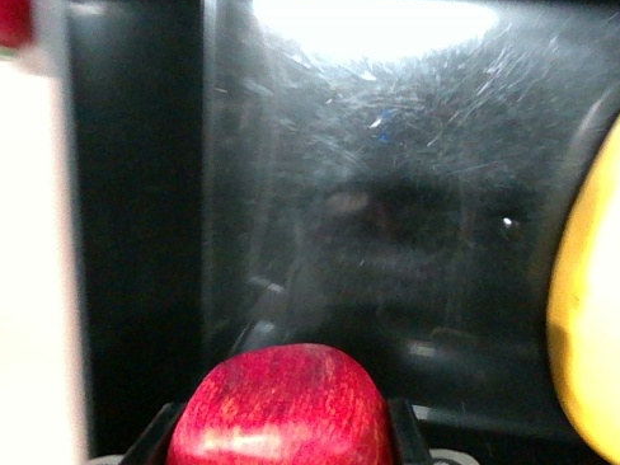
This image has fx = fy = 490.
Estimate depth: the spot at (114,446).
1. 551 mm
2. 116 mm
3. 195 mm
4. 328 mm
3
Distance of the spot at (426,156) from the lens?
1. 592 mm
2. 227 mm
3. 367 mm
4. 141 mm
2
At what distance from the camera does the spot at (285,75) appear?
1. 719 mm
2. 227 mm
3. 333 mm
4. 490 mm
2
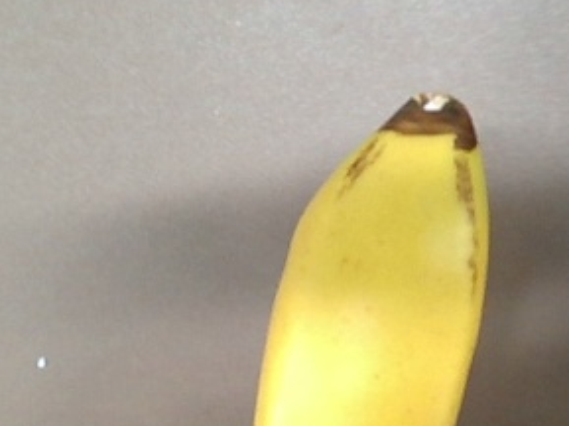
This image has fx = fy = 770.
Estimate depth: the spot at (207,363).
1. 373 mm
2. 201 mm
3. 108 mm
2
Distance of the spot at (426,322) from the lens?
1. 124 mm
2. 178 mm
1
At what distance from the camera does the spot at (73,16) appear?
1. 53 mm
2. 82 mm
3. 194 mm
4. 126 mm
3
